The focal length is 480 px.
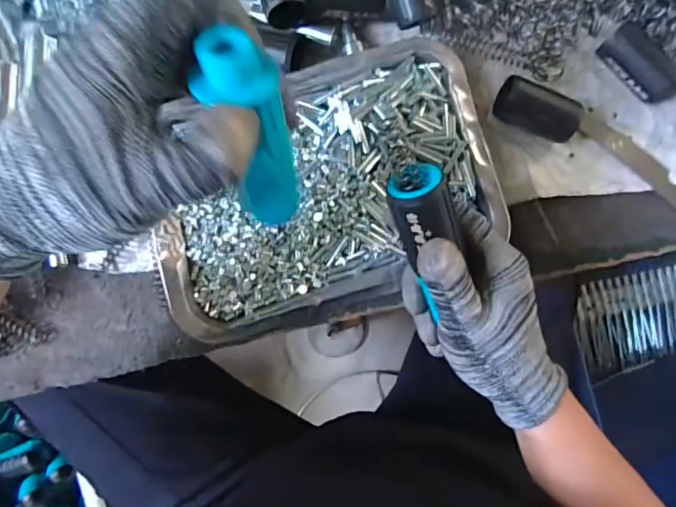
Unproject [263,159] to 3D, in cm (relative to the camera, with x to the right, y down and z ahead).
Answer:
(-2.9, -3.8, 19.6)

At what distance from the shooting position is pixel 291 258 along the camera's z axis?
14.45 inches

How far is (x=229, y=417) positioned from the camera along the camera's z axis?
502mm

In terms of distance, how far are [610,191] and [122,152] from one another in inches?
14.25

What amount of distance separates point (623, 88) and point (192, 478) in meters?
0.536

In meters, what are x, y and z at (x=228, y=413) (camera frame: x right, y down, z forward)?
(-0.112, 0.165, 0.502)

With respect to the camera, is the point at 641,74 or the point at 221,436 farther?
the point at 221,436

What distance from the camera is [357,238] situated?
359mm

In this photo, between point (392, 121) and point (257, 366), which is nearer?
point (392, 121)

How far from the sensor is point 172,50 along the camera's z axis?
0.576 ft

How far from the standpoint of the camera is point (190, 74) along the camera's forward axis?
18.0cm

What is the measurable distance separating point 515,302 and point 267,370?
74.7 cm

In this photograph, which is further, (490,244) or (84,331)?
(84,331)

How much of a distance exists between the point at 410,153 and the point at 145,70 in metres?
0.221

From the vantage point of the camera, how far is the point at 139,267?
0.386 meters

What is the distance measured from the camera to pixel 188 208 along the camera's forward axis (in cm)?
36.7

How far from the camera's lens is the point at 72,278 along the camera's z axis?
38.4 centimetres

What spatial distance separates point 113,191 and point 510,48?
0.334 m

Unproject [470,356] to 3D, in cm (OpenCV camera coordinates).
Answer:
(7.7, 5.9, 26.9)

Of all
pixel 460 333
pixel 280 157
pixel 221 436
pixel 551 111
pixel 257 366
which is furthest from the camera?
pixel 257 366

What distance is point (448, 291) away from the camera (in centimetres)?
25.1

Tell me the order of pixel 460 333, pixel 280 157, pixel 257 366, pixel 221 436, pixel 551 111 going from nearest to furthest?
1. pixel 280 157
2. pixel 460 333
3. pixel 551 111
4. pixel 221 436
5. pixel 257 366

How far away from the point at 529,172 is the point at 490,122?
0.051 m
